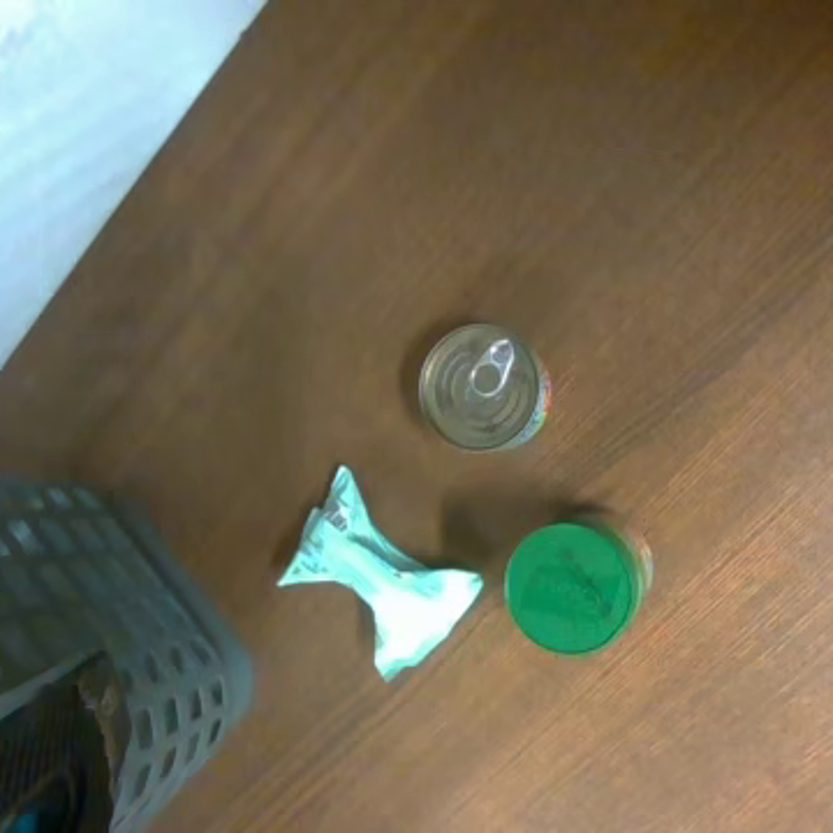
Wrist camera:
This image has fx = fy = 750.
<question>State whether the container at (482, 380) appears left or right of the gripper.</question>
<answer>Left.</answer>
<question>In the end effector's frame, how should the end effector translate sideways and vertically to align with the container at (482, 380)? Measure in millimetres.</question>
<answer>21mm to the left, 96mm down.</answer>
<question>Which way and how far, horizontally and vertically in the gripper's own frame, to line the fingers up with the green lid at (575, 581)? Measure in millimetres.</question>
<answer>29mm to the right, 160mm down.</answer>
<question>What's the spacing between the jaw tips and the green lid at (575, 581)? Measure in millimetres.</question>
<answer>284mm.</answer>
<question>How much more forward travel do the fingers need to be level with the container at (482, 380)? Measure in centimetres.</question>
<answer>34.3cm.</answer>
